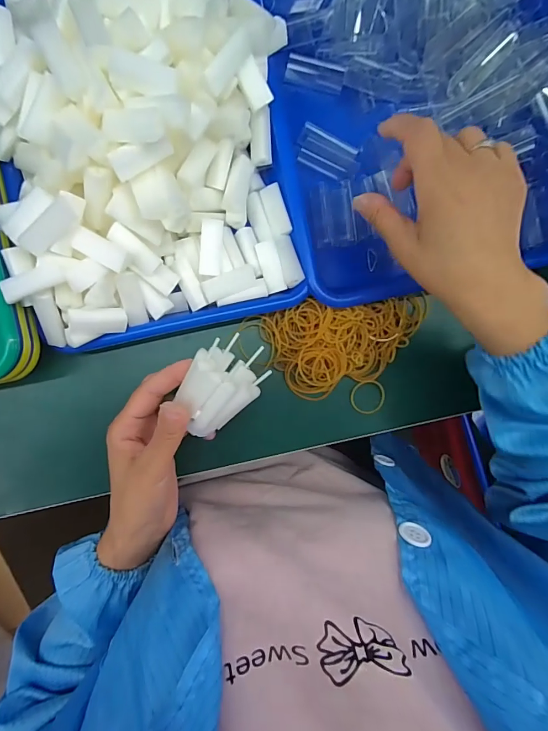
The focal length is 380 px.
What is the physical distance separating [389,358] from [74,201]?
0.301 meters

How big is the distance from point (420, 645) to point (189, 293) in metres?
0.281

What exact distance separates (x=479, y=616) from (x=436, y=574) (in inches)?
1.11

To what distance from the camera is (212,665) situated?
0.657 ft

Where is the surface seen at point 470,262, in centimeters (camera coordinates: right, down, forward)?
(12.2, -6.7, 27.1)

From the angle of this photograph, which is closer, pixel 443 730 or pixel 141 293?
pixel 443 730

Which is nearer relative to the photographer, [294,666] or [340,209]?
[294,666]

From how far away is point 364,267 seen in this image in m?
0.370

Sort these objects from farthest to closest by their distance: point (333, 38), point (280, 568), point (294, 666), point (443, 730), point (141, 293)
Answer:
point (333, 38)
point (141, 293)
point (280, 568)
point (294, 666)
point (443, 730)

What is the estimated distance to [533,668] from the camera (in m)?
0.207

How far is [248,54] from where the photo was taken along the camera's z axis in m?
0.294

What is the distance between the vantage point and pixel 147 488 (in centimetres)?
25.7

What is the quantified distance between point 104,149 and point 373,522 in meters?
0.328

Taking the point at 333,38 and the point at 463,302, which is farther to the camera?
the point at 333,38

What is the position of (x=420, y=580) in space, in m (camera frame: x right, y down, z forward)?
(0.083, 0.130, 0.246)

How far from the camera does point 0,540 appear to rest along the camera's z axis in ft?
1.695

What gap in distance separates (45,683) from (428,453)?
0.646m

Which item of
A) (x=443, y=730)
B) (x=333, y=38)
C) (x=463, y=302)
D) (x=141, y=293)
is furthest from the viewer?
(x=333, y=38)

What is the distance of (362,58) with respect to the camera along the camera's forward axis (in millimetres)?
354

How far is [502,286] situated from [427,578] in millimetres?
190

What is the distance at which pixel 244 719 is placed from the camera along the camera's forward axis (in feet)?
0.613

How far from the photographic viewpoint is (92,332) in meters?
0.296

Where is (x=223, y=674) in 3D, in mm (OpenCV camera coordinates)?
(-31, 167, 205)
